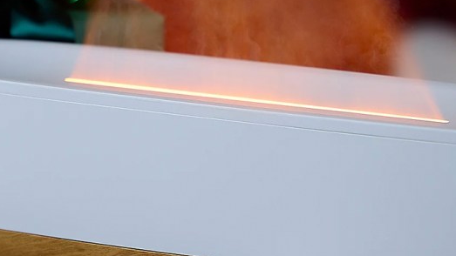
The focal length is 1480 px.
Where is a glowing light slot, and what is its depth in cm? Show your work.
Location: (248, 101)
Edge pixels: (65, 80), (447, 122)
Size in the image = sqrt((447 - 65)^2 + (122 - 80)^2) = 384 px
Actual size ≈ 17.8 cm
Distance = focal length * actual size / size in the image = 1480 * 17.8 / 384 = 68.6 cm
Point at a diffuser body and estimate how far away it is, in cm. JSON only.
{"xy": [262, 181], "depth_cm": 59.1}
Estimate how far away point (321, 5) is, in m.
0.703
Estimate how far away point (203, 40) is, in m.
0.733
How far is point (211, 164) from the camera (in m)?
0.596
